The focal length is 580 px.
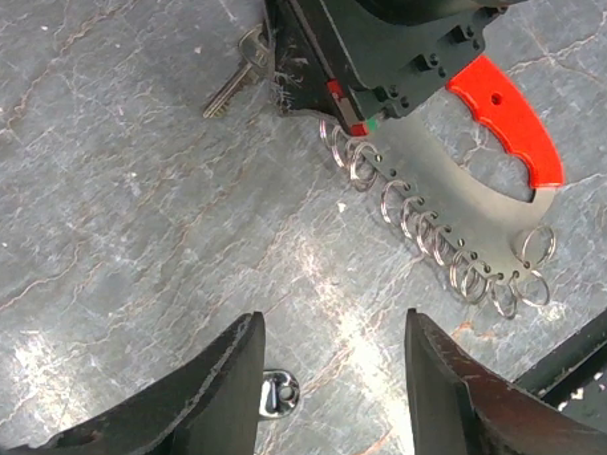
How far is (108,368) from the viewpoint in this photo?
0.24m

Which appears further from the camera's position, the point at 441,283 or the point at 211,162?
the point at 441,283

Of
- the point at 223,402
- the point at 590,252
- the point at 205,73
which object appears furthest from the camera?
the point at 590,252

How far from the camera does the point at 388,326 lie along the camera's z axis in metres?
0.28

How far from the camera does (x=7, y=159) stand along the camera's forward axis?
0.24 m

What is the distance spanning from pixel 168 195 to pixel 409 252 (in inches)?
4.63

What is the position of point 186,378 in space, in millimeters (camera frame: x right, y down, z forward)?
(-20, 26, 100)

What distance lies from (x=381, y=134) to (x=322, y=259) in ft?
0.23

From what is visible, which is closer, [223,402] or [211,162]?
[223,402]

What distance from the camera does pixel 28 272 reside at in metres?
0.24

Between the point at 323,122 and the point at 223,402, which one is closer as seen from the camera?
the point at 223,402

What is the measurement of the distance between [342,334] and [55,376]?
12.4 centimetres

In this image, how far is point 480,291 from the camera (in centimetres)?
28.9

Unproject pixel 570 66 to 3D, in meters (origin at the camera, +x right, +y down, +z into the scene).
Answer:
(0.150, -0.090, 0.316)

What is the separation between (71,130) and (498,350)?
0.23 meters

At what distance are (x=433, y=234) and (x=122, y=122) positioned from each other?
15.4 centimetres

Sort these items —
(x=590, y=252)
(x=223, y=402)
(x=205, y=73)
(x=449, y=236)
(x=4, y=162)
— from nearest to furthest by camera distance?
(x=223, y=402) → (x=4, y=162) → (x=205, y=73) → (x=449, y=236) → (x=590, y=252)

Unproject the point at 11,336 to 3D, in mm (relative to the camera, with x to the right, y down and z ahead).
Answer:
(-117, 44, 236)

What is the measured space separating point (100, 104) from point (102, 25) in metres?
0.03

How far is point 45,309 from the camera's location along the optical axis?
24.0 cm

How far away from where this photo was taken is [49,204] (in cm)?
24.4

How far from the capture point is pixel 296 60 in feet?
0.74

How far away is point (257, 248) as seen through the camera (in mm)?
264
